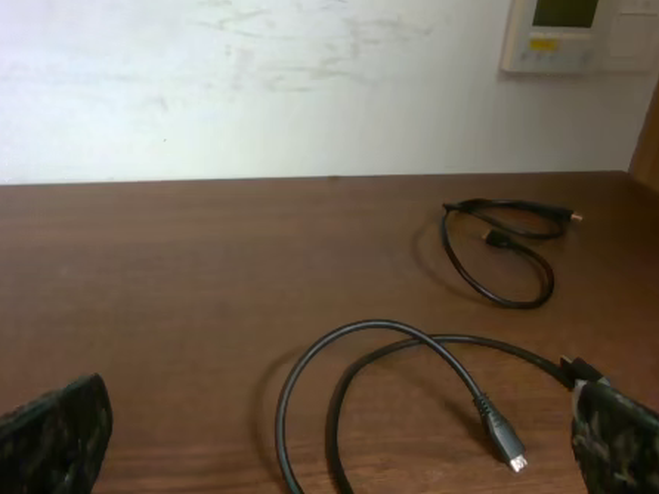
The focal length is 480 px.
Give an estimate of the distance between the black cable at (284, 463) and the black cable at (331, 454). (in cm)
2.9 centimetres
